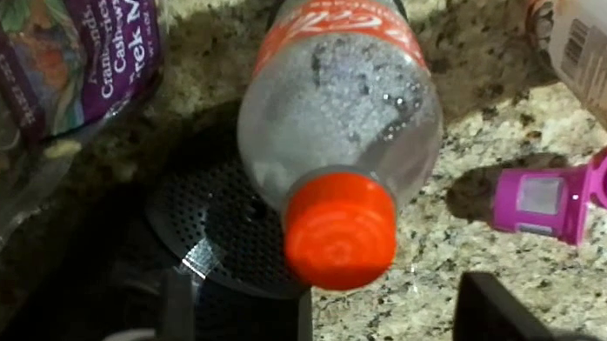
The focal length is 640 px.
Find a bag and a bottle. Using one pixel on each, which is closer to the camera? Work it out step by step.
Bag: at (6, 17), depth ≈ 25.4 cm
Bottle: at (338, 124), depth ≈ 18.9 cm
Comparison: 18.9 < 25.4
Closer: bottle
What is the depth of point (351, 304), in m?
0.455
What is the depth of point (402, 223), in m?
0.413
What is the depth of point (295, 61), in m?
0.206
